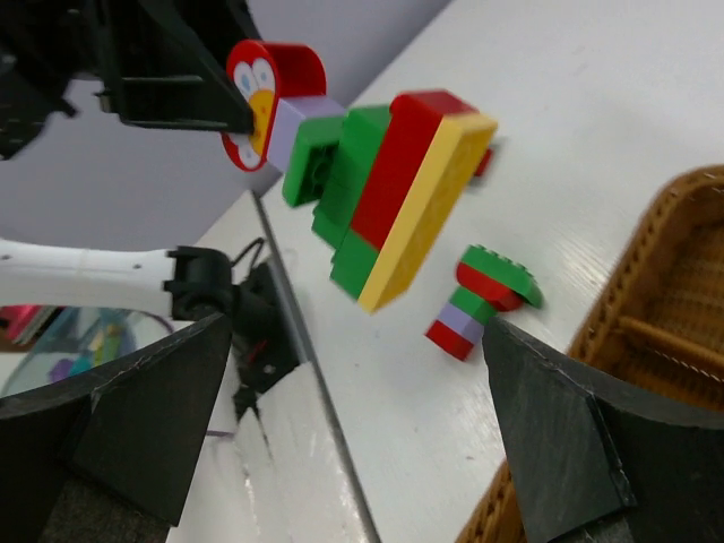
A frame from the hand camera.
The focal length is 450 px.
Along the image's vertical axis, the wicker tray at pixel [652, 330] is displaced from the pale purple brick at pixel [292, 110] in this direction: down.
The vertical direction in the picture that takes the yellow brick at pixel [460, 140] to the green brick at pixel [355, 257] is down.
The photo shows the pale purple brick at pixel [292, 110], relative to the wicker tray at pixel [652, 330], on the left.
